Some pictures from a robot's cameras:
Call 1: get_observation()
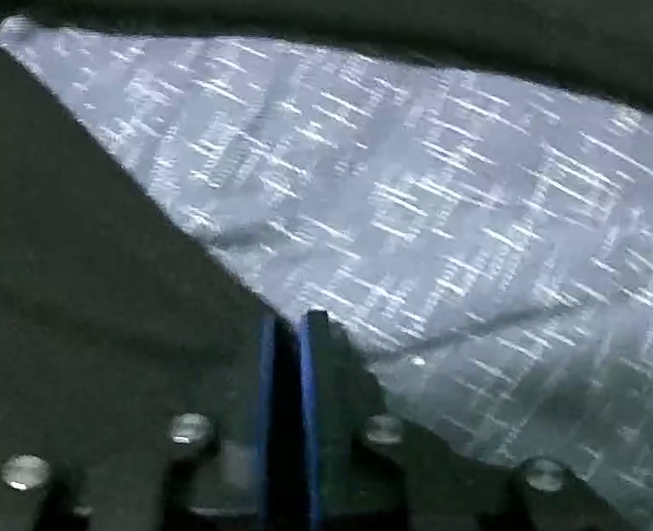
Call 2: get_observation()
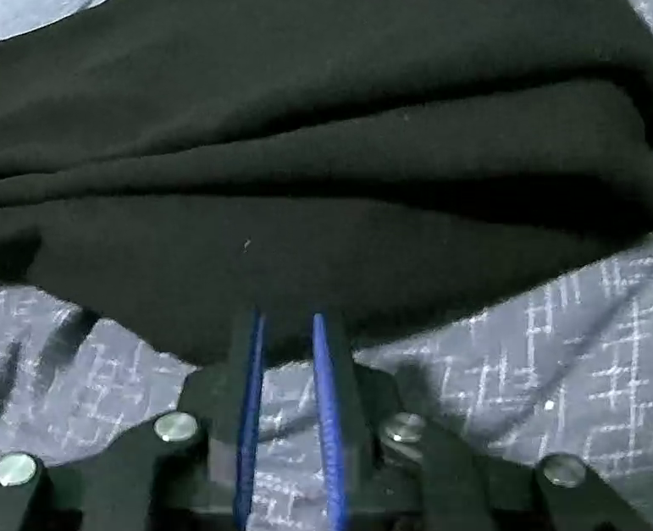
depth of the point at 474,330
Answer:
137 millimeters
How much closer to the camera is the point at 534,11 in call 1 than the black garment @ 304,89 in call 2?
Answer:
22 millimeters
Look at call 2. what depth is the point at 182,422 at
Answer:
84 millimeters
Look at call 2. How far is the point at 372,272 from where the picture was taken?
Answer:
140 millimeters
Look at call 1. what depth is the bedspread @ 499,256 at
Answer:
119 millimeters
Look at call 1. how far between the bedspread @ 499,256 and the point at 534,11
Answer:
66 millimeters
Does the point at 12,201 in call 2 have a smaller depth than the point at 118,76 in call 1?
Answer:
no
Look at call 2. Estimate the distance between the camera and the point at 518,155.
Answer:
112 millimeters
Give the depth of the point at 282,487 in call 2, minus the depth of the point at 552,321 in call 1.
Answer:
20 millimeters
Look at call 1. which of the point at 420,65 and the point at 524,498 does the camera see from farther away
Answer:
the point at 420,65
